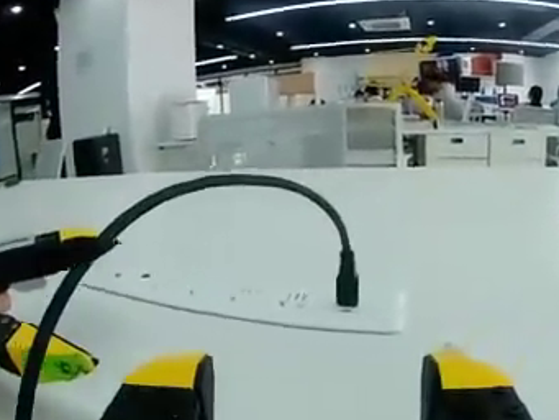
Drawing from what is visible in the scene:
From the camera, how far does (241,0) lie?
4.427 meters

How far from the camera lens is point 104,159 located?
7.983 ft

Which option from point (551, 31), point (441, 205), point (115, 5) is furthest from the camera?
point (551, 31)

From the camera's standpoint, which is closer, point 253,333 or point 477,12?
point 253,333

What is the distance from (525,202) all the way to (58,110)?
145.33 inches

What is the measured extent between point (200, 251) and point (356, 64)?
17.428 feet

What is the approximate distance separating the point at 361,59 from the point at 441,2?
5.280 feet

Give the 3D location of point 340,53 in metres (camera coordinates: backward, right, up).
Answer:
(-5.036, 0.927, 2.478)

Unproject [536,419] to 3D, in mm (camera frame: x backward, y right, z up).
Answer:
(-115, 125, -110)

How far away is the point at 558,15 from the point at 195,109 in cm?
577.5

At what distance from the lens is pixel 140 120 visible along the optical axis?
267.9cm

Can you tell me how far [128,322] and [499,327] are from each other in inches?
10.97

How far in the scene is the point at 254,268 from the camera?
1.107 ft

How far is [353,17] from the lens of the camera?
4679mm

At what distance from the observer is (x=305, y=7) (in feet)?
14.850

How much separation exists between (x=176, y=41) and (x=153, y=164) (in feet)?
4.070

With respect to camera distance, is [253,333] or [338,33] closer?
[253,333]

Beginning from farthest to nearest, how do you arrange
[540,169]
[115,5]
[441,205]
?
[115,5]
[540,169]
[441,205]

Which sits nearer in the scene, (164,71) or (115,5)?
(115,5)

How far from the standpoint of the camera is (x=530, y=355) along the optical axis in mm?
160

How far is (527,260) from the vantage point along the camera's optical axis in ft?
0.901

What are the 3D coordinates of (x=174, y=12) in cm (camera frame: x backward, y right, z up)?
(-287.8, -107.0, 189.3)

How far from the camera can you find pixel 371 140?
202.7 cm
